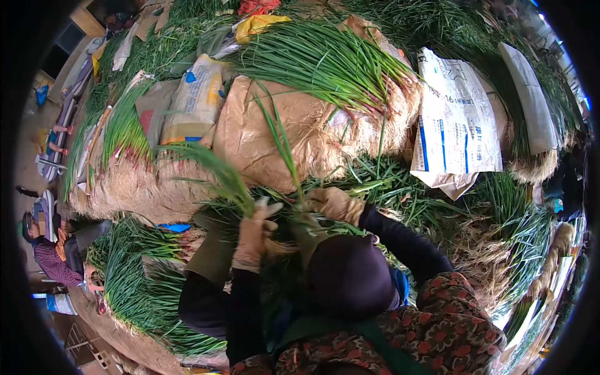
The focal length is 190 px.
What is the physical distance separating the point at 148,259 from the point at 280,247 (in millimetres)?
908

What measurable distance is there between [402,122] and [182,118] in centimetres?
70.4

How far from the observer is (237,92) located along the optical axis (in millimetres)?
560

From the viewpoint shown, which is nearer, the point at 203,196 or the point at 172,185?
the point at 172,185

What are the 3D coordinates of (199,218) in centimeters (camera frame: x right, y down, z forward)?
(-45.3, 12.9, 71.0)

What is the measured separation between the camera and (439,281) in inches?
8.98

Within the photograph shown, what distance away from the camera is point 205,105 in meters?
0.56

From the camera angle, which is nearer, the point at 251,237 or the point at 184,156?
the point at 251,237

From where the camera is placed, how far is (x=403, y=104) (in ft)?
1.58

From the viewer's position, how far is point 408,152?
61.5 centimetres

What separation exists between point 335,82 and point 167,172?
608 mm

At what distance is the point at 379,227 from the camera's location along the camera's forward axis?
358 millimetres

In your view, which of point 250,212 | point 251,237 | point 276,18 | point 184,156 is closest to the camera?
point 251,237

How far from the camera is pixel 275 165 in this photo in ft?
1.83

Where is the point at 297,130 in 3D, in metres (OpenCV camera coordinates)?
(-0.026, -0.170, 0.544)

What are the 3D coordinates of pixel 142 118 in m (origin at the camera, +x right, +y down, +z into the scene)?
(-0.603, -0.254, 0.473)

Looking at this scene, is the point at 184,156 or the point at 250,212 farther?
the point at 184,156

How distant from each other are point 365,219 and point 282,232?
13.56 inches

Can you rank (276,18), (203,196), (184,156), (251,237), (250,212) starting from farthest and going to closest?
(276,18) > (203,196) > (184,156) > (250,212) > (251,237)

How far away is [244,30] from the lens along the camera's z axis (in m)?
0.77

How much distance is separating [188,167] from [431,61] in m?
1.04

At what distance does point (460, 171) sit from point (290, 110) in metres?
0.67

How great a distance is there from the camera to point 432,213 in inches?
24.78
